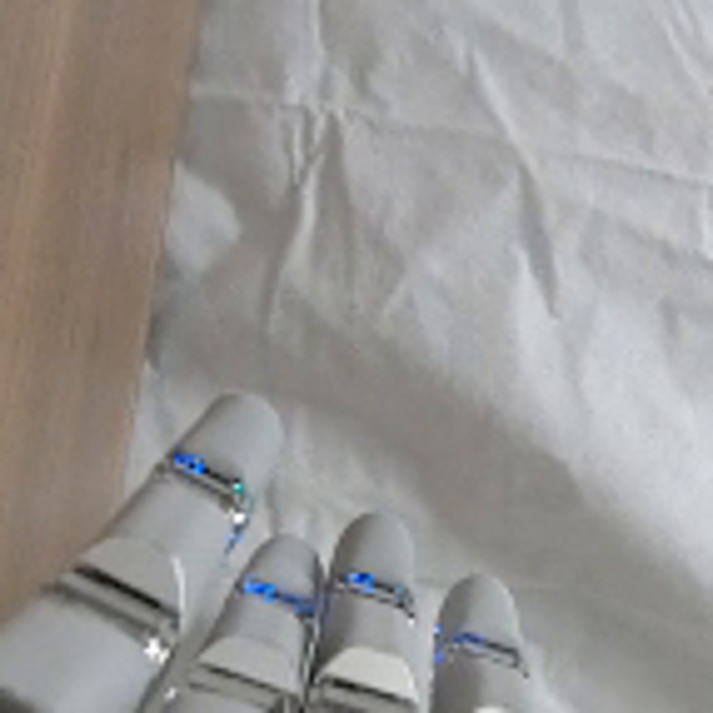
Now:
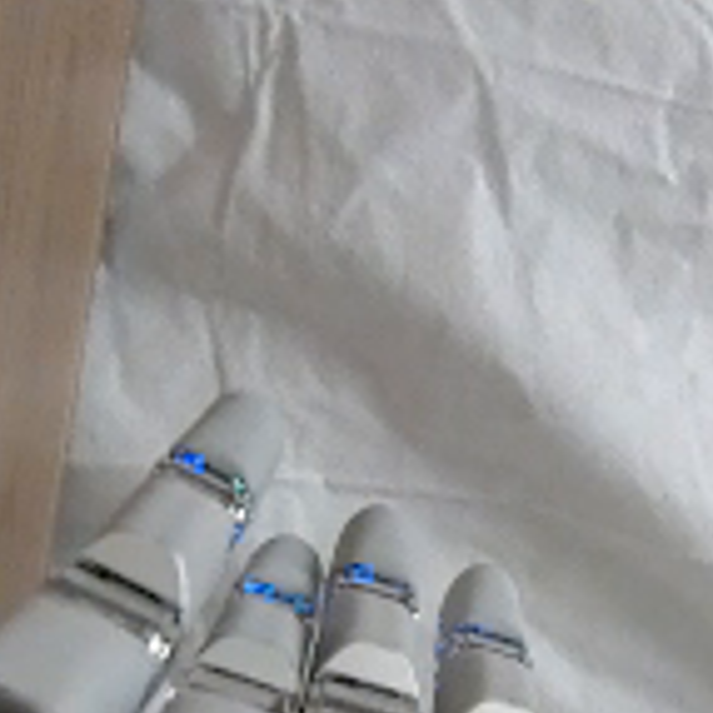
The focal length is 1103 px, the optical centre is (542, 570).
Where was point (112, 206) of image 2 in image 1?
[159, 303]
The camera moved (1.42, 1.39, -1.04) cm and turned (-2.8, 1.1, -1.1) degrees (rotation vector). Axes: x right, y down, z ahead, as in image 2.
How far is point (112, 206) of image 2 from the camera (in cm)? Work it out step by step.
Same point in image 1: (159, 303)
Lens distortion: small, but non-square pixels can throw off triangulation
Depth by eye ≈ 52.3 cm
